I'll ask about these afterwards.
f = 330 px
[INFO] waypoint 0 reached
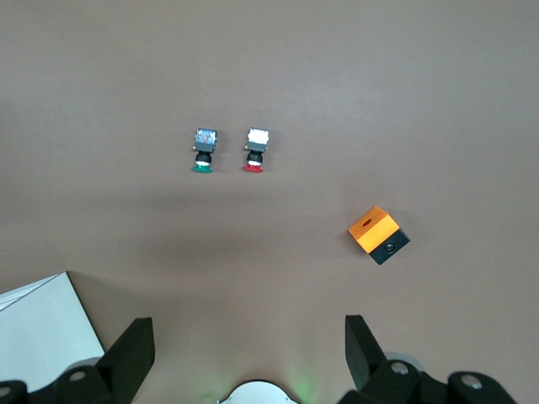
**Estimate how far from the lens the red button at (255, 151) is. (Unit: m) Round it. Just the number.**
0.61

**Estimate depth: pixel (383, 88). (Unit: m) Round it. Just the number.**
0.59

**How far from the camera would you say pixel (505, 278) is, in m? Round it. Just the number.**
0.66

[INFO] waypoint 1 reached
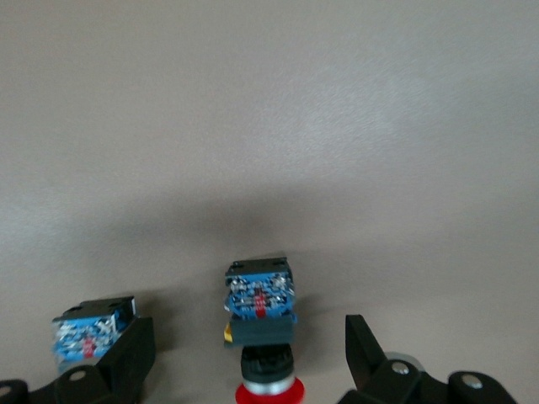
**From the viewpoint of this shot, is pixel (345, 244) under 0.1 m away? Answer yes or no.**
no

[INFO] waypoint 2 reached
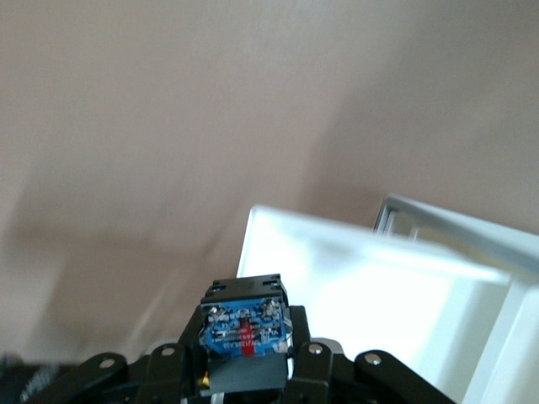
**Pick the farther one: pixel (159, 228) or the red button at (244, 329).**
pixel (159, 228)

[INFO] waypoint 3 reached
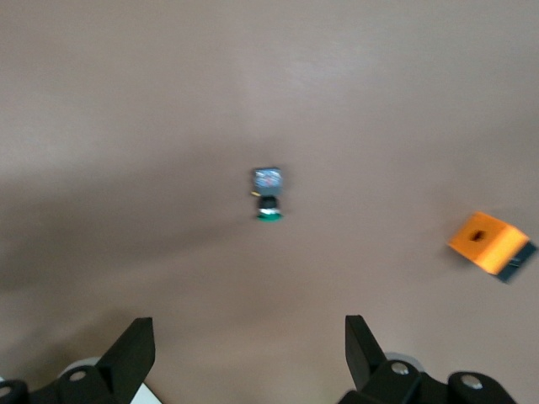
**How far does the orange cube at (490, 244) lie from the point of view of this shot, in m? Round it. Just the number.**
0.47

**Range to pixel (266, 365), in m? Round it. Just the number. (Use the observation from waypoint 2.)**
0.13

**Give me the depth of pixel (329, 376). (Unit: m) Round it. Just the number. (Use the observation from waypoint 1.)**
0.20

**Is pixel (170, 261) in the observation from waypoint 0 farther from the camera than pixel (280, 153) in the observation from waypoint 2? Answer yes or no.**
yes

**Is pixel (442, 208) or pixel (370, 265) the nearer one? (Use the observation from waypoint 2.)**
pixel (370, 265)

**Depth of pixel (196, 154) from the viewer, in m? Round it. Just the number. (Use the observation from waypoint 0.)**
0.63

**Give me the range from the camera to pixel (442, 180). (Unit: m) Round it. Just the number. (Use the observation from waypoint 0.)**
0.62

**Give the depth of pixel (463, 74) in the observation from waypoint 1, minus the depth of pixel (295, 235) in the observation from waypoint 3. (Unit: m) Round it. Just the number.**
-0.35

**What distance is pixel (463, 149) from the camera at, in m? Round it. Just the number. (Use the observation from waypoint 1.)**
0.18

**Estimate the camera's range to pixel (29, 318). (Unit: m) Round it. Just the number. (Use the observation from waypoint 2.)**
0.42

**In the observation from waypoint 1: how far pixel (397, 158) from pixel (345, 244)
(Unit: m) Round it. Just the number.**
0.06

